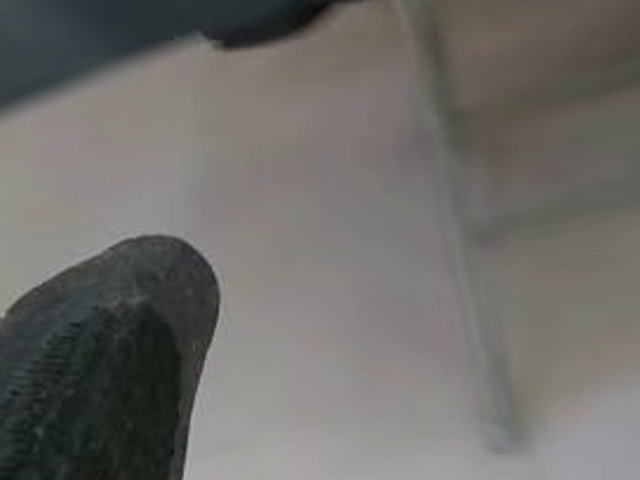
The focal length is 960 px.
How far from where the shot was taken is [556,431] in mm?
936

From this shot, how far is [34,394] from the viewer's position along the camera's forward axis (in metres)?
0.074

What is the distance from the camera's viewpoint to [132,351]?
83 mm

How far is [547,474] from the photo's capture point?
0.910 m
